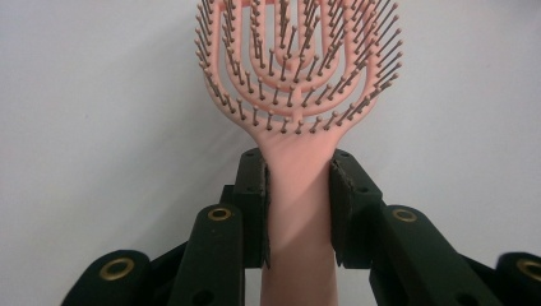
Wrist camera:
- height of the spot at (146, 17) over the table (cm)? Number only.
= 0.0
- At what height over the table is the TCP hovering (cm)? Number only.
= 4.4
